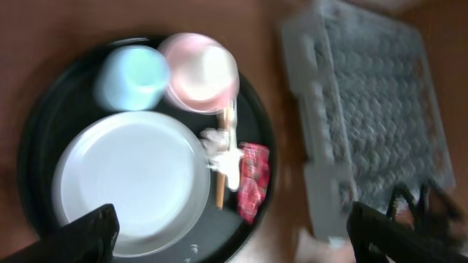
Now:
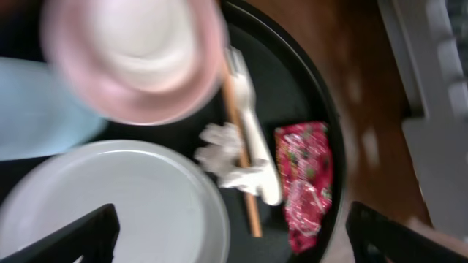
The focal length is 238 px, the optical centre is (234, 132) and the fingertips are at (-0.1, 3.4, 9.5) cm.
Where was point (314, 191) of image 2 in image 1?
[257, 187]
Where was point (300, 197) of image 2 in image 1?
[248, 188]
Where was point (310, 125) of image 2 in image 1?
[261, 147]
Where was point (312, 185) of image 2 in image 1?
[256, 183]
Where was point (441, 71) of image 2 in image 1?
[321, 135]
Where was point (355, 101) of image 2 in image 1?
[283, 146]
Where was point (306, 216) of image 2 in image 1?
[249, 201]
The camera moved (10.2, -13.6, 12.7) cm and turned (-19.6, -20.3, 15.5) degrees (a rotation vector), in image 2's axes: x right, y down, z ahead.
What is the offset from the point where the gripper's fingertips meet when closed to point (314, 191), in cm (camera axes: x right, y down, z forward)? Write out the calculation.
Same point in image 1: (257, 187)
Lens distortion: small
Without the rotation = (257, 187) rotated by (19.6, 20.3, -15.5) degrees = (352, 85)
Parallax in y = 85 − 191 = -106 px
Pixels from centre = 85 − 132 = -47 px
Depth = (focal length × move down − pixels from centre × move ahead) / parallax = (238 × (-13.6) − (-47) × 12.7) / (-106) = (-3236.8 − (-596.9)) / (-106) = -2639.9 / (-106) = 24.9 cm
Right of the camera = (x − centre x) × depth / focal length = (314 − 234) × 24.9 / 238 = 8.4 cm
Down from the camera = (y − centre y) × depth / focal length = (191 − 132) × 24.9 / 238 = 6.2 cm
From the fingertips = (right, down, depth) − fingertips = (8.4, 6.2, 24.9) − (-0.1, 3.4, 9.5) = (8.5, 2.8, 15.4) cm
Is that point where the fingertips would close? no
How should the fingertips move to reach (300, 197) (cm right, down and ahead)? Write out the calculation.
Same point in image 1: (248, 188)
Lens distortion: small
Without the rotation = (248, 188) rotated by (19.6, 20.3, -15.5) degrees = (342, 88)
Parallax in y = 88 − 197 = -109 px
Pixels from centre = 88 − 132 = -44 px
Depth = (focal length × move down − pixels from centre × move ahead) / parallax = (238 × (-13.6) − (-44) × 12.7) / (-109) = (-3236.8 − (-558.8)) / (-109) = -2678 / (-109) = 24.6 cm
Right of the camera = (x − centre x) × depth / focal length = (300 − 234) × 24.6 / 238 = 6.8 cm
Down from the camera = (y − centre y) × depth / focal length = (197 − 132) × 24.6 / 238 = 6.7 cm
From the fingertips = (right, down, depth) − fingertips = (6.8, 6.7, 24.6) − (-0.1, 3.4, 9.5) = (6.9, 3.3, 15.1) cm
Is that point where the fingertips would close? no
